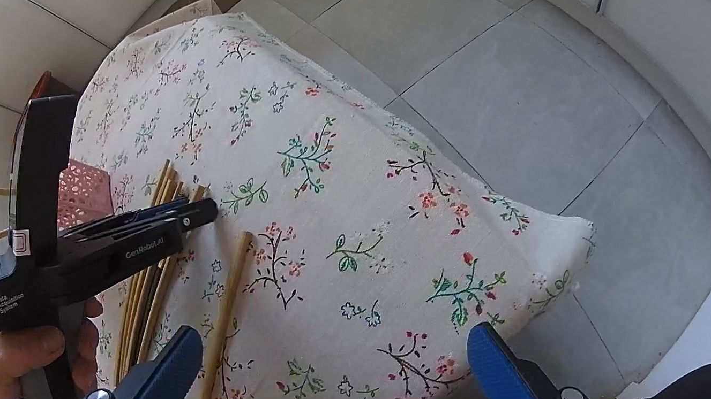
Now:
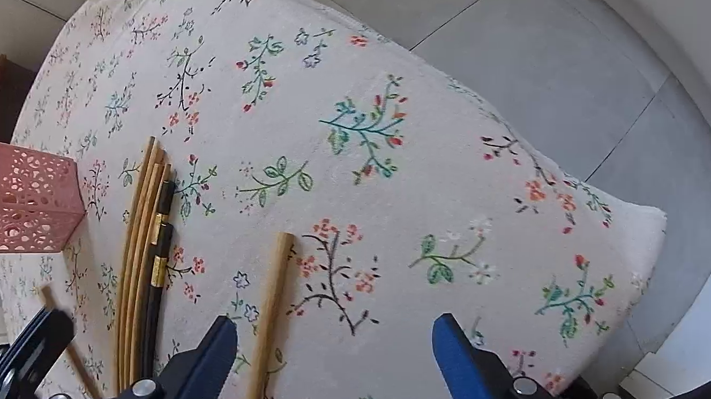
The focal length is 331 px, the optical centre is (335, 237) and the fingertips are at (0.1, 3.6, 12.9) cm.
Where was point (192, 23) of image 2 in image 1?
[203, 72]
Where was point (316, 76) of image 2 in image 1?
[279, 119]
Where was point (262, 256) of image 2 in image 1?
[231, 249]
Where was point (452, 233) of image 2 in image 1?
[358, 233]
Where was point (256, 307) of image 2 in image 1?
[223, 286]
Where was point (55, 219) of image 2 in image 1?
[89, 216]
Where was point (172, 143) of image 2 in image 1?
[182, 165]
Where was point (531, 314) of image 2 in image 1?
[422, 301]
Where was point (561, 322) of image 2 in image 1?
[451, 311]
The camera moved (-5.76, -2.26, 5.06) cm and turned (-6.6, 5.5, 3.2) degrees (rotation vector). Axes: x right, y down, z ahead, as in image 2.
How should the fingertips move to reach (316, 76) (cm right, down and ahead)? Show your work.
In image 1: (279, 119)
Lens distortion: noticeable, but triangulation still works here
Without the rotation = (279, 119) rotated by (6.6, -5.5, -3.2) degrees = (234, 75)
Parallax in x = 234 - 316 = -82 px
Pixels from centre = 234 - 335 = -101 px
Depth = (focal length · move right - pixels from centre · move ahead) / parallax = (331 · (-5.76) - (-101) · 5.06) / (-82) = (-1906.56 - (-511.06)) / (-82) = -1395.5 / (-82) = 17.0 cm
Right of the camera ≈ -1.1 cm
Down from the camera ≈ -9.0 cm
From the fingertips = (right, down, depth) - fingertips = (-1.1, -9.0, 17.0) - (0.1, 3.6, 12.9) = (-1.2, -12.6, 4.1) cm
Is that point where the fingertips would close? no
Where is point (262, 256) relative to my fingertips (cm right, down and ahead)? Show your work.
In image 1: (231, 249)
Lens distortion: small
Without the rotation = (231, 249) rotated by (6.6, -5.5, -3.2) degrees = (194, 217)
Parallax in x = 194 - 262 = -68 px
Pixels from centre = 194 - 335 = -141 px
Depth = (focal length · move right - pixels from centre · move ahead) / parallax = (331 · (-5.76) - (-141) · 5.06) / (-68) = (-1906.56 - (-713.46)) / (-68) = -1193.1 / (-68) = 17.5 cm
Right of the camera = (x - centre x) · depth / focal length = (262 - 335) · 17.5 / 331 = -3.9 cm
Down from the camera = (y - centre y) · depth / focal length = (256 - 237) · 17.5 / 331 = 1.0 cm
From the fingertips = (right, down, depth) - fingertips = (-3.9, 1.0, 17.5) - (0.1, 3.6, 12.9) = (-4.0, -2.6, 4.6) cm
Is that point where the fingertips would close? no
